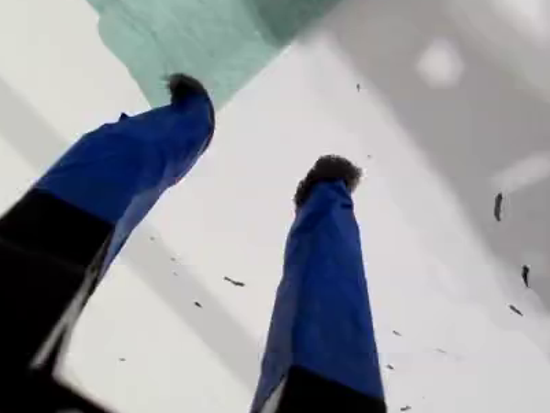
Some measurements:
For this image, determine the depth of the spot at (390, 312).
Along the camera's viewing axis, the spot at (390, 312) is 27.1 cm out.
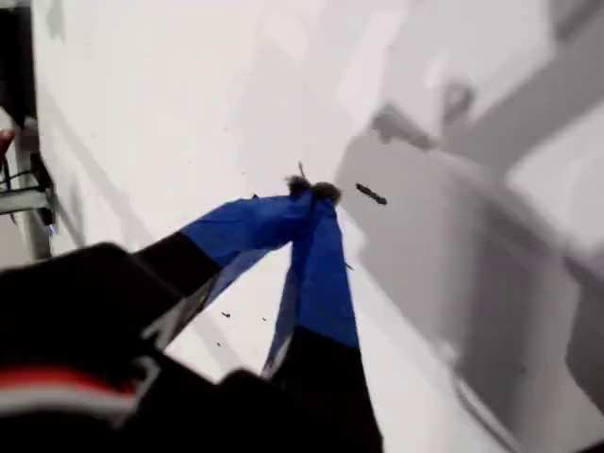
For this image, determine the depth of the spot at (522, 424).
Along the camera's viewing axis, the spot at (522, 424) is 14.9 cm out.
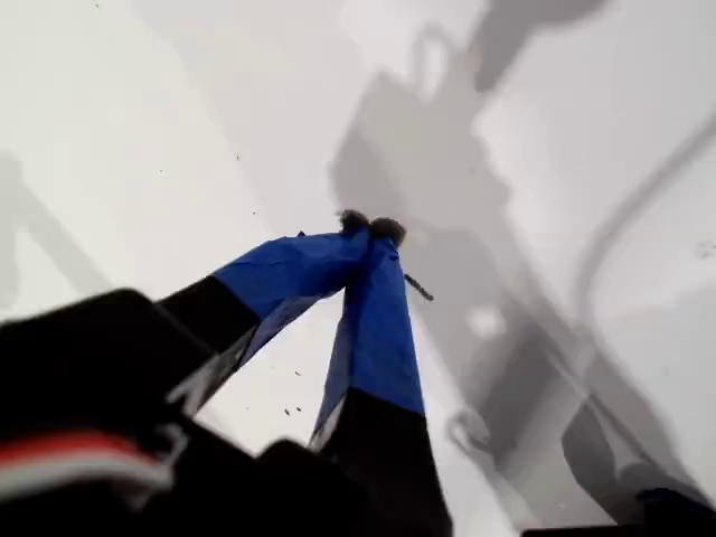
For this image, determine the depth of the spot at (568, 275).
Along the camera's viewing axis, the spot at (568, 275) is 19.5 cm out.
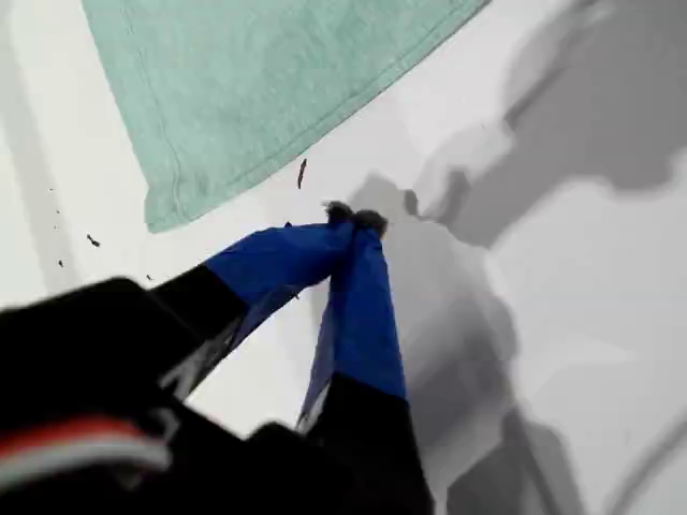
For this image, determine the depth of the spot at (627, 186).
Along the camera's viewing axis, the spot at (627, 186) is 14.3 cm out.
